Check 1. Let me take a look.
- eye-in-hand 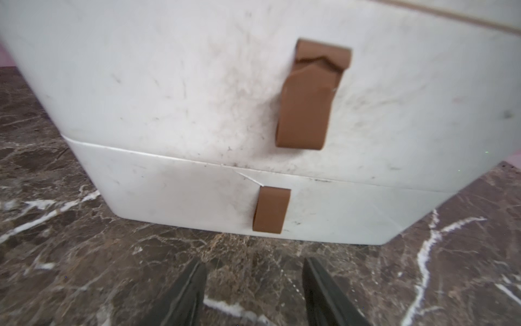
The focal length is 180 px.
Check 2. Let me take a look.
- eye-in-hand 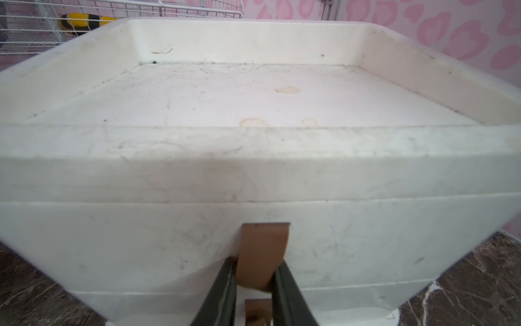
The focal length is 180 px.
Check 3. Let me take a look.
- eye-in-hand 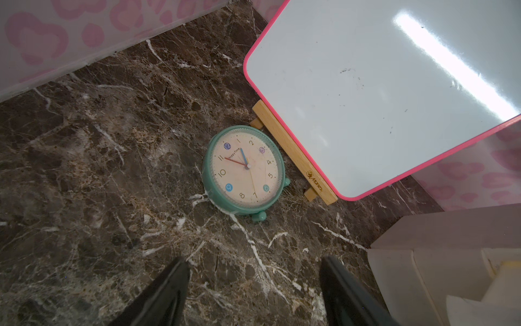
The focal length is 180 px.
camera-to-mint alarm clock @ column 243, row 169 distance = 10 inches
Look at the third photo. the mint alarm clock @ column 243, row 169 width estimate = 5 inches
